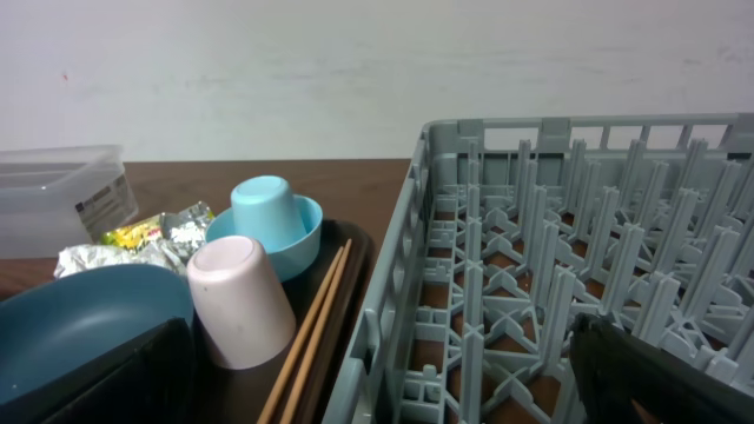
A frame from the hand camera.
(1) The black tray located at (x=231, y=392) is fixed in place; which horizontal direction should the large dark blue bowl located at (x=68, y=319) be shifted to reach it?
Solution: right
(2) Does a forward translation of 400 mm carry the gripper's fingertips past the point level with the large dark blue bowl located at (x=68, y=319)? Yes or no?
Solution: Yes.
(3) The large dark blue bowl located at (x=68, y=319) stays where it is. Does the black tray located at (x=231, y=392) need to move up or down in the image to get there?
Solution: up
